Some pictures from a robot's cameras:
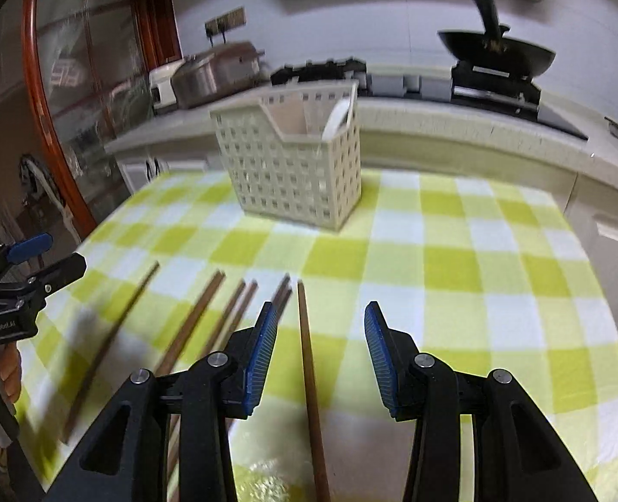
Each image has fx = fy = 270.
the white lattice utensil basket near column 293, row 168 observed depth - 26.0 cm.
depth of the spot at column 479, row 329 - 17.3 cm.
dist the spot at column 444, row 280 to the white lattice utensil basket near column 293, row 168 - 18.2 cm.
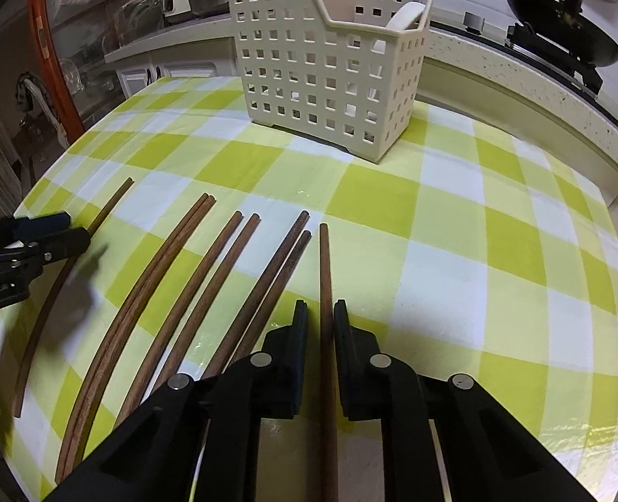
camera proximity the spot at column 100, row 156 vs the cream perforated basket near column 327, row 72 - The cream perforated basket near column 327, row 72.
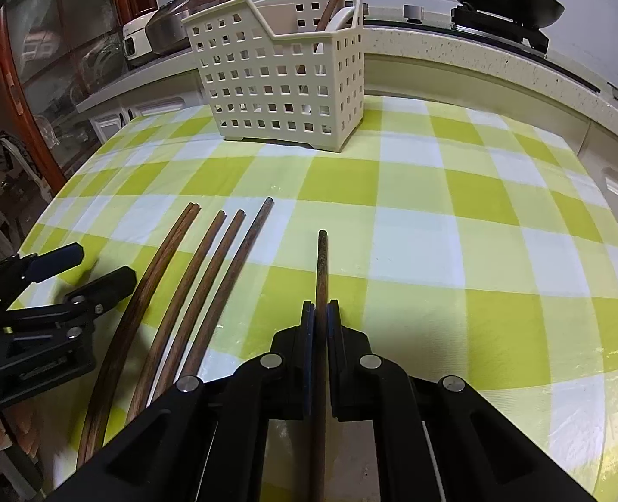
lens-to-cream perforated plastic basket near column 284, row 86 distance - 18.8 cm.
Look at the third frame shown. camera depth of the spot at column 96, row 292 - 11.0 cm.
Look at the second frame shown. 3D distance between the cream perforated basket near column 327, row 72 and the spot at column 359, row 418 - 19.7 cm.
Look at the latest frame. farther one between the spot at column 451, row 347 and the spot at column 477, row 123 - The spot at column 477, row 123.
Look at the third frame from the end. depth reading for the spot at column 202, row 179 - 47.6 cm.
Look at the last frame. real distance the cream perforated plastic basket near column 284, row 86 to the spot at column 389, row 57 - 20.5 cm.
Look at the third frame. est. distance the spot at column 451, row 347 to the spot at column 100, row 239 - 29.2 cm.
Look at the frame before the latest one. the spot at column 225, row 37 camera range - 38.1 cm.
